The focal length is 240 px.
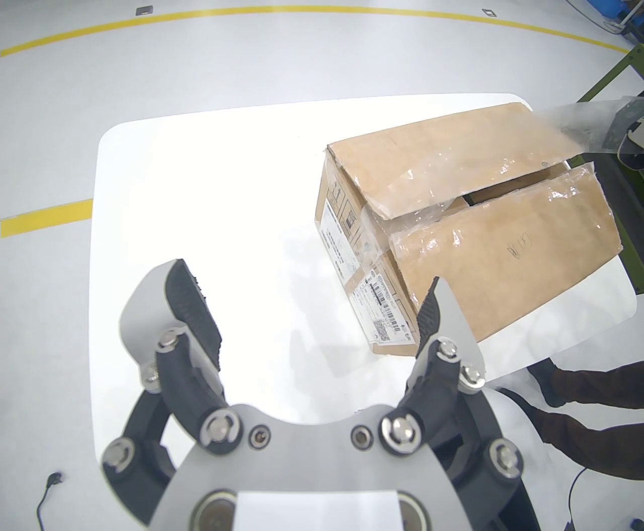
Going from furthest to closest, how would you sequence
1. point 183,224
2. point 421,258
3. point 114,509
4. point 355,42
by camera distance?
point 355,42 → point 114,509 → point 183,224 → point 421,258

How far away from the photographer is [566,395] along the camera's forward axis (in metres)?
0.851

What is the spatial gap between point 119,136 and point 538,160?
0.663 meters

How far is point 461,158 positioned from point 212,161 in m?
0.394

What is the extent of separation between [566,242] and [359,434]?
334 mm

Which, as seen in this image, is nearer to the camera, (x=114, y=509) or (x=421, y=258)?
(x=421, y=258)

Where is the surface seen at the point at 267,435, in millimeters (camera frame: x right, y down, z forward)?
(-12, 44, 61)

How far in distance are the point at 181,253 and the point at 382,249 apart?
12.10 inches

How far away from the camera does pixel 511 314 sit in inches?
8.47

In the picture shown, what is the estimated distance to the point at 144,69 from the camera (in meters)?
1.315

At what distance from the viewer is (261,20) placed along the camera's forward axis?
1578mm

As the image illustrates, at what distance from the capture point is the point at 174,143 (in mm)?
434

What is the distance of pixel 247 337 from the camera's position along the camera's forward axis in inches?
13.28

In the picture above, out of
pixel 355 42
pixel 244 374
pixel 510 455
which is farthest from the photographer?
pixel 355 42

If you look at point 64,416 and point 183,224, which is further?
point 64,416

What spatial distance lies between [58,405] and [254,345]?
965mm

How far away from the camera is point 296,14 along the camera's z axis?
164.9cm

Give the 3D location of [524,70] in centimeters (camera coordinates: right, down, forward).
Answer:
(177.0, -165.2, 178.9)

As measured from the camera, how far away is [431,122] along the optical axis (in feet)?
0.931

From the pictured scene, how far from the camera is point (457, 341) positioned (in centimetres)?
8.9

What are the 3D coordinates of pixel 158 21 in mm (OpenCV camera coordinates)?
(-1053, -1693, 1475)

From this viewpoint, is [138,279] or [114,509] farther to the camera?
[114,509]

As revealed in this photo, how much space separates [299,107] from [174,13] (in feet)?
6.644
